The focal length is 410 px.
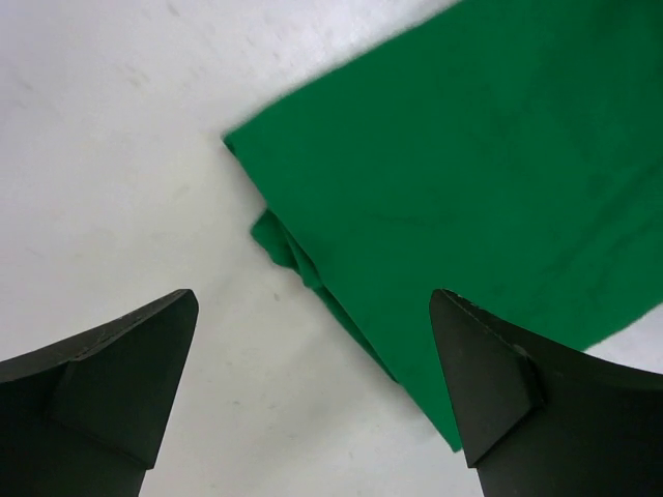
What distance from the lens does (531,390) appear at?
77 mm

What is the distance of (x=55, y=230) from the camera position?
23.5 centimetres

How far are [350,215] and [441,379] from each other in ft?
0.391

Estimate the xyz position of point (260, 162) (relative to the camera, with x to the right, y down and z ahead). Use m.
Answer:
(-0.036, -0.052, 0.227)

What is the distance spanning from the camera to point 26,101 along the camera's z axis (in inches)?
8.66

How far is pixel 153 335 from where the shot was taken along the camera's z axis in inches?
4.58

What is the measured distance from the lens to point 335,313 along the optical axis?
0.833ft

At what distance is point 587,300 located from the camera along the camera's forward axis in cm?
26.2

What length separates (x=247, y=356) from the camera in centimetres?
26.1

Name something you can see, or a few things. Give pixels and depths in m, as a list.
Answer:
- green cloth (487, 176): 0.242 m

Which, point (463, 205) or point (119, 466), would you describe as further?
point (463, 205)

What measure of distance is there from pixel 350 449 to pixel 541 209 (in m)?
0.205

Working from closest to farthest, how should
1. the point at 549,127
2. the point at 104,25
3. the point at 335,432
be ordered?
the point at 104,25
the point at 549,127
the point at 335,432

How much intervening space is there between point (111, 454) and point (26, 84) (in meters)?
0.219

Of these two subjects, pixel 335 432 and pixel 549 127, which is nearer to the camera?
pixel 549 127

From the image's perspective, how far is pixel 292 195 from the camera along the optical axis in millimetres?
233

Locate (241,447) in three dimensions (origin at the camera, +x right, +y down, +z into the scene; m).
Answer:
(-0.056, 0.133, 0.275)

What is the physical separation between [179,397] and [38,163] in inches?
6.47
